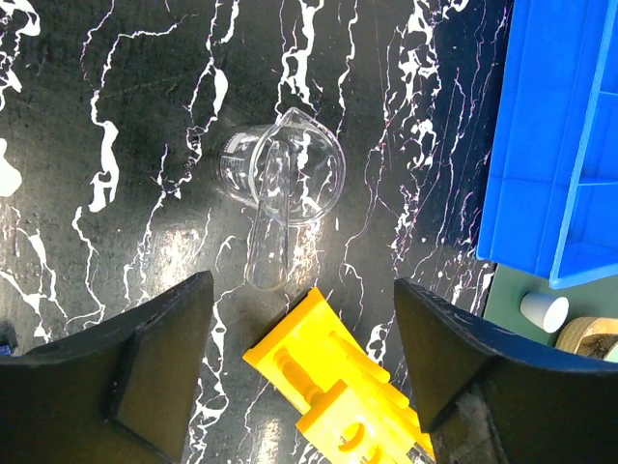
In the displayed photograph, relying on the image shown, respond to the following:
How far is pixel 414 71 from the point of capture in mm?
308

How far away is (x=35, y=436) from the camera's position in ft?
0.182

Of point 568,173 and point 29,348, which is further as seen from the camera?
point 568,173

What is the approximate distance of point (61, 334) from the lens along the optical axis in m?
0.225

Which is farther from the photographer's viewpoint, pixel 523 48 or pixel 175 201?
pixel 523 48

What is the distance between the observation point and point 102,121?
0.211 metres

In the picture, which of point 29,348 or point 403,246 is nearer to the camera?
point 29,348

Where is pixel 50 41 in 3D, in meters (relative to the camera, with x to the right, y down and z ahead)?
(-0.134, -0.100, 0.192)

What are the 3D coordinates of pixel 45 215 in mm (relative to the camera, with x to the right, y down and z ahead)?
(-147, -11, 208)

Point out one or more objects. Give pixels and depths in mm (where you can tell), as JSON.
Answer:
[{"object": "tube", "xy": [270, 242], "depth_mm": 279}, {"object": "beaker", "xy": [282, 179]}]

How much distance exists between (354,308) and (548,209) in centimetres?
19.1

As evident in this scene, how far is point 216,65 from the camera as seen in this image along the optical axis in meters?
0.233

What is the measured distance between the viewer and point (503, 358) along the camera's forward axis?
71 mm

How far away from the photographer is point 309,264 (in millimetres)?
302

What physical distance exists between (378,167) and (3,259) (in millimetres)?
259

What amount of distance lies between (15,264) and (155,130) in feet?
0.353

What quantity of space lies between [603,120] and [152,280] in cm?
52.0

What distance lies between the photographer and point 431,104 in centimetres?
32.5
